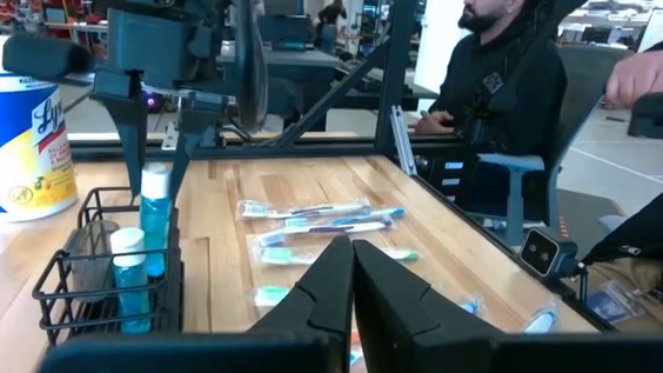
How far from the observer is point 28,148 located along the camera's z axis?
408 millimetres

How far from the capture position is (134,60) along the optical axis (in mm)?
247

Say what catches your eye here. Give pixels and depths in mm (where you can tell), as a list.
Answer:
- shorter tube (128, 271): 263 mm
- person (502, 79)
- caddy (108, 282)
- bench (221, 208): 507 mm

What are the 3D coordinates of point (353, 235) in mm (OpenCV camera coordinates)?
(27, 62, 481)

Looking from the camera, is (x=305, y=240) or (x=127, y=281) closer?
(x=127, y=281)

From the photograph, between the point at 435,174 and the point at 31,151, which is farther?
the point at 435,174

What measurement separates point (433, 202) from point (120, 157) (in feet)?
1.70

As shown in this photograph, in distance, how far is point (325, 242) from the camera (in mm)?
460

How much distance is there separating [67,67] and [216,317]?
22.7cm

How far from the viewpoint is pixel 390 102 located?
0.73 m

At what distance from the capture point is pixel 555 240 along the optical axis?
410 millimetres

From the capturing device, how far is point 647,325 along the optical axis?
53.5 centimetres

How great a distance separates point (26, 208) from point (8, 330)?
0.598 ft

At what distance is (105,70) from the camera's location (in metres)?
0.25

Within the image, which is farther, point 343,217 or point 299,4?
point 299,4

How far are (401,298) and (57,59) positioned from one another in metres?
0.27

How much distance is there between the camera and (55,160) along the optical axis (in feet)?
1.43

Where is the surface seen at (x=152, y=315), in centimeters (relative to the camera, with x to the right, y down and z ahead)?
(-13.3, 9.6, 27.6)
